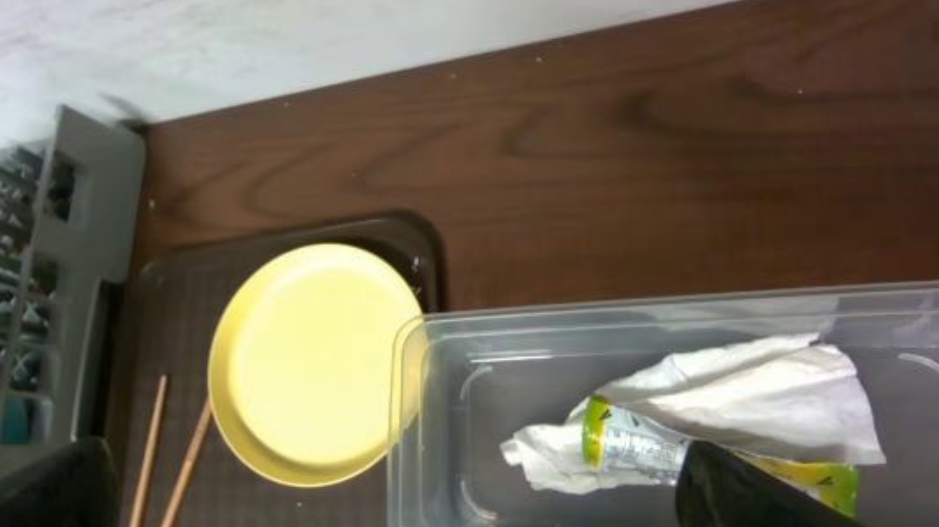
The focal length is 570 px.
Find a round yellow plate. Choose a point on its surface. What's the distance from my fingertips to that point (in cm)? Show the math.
Where the fingertips would meet: pixel (387, 489), depth ≈ 9.5 cm
Round yellow plate: pixel (320, 308), depth ≈ 46.5 cm
Forward = object depth − fingertip depth = 46.5 − 9.5 = 37.0 cm
Right of the fingertips ≈ -5.5 cm
Down from the fingertips ≈ -1.2 cm
Distance = √(forward² + right² + down²) = √(37.0² + (-5.5)² + (-1.2)²) = 37.4 cm
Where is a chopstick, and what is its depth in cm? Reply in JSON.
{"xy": [160, 396], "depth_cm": 49.3}
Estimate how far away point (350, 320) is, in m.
0.45
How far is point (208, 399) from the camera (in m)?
0.48
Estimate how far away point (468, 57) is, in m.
0.49
